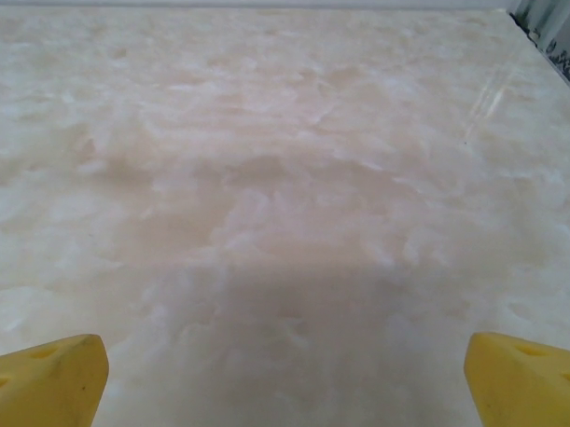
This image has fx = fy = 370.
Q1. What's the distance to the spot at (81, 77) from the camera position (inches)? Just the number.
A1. 11

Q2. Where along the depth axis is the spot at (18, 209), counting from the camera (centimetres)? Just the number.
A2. 20

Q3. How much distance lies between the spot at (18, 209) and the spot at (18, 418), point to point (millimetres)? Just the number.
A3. 178

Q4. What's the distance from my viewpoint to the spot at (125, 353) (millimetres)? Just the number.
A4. 161

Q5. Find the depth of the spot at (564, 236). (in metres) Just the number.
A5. 0.21

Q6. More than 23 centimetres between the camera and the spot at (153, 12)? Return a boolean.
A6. True

